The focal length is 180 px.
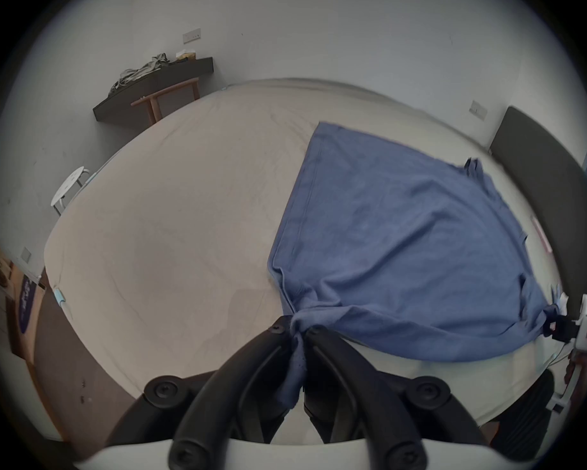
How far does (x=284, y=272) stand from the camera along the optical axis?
17.8cm

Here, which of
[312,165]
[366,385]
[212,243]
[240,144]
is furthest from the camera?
[240,144]

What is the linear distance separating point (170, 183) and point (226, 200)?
0.432 feet

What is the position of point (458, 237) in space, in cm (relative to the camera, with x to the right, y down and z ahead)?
(26.0, 0.2, 20.9)

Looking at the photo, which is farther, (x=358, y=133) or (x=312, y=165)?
(x=358, y=133)

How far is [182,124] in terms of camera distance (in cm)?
44.6

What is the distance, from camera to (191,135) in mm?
382

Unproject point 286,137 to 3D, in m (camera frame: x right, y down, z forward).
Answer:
(-0.016, -0.217, 0.365)

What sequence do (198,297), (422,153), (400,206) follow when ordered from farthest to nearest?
(422,153) → (400,206) → (198,297)

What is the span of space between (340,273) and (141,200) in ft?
1.091

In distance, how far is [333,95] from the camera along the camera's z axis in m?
0.699

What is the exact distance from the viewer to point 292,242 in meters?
0.206

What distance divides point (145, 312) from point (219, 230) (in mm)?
135

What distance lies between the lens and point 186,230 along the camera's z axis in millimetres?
209

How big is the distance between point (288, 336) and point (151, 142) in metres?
0.610

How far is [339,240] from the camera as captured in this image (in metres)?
0.212

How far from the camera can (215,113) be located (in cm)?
48.9

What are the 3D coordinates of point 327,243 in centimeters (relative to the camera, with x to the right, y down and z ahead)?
(3.9, 1.0, 20.9)

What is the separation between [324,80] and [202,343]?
141.0cm

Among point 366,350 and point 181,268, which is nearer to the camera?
point 366,350

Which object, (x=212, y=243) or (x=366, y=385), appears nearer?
(x=366, y=385)

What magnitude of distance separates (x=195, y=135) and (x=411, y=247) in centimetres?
52.0

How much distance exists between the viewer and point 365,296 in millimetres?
163
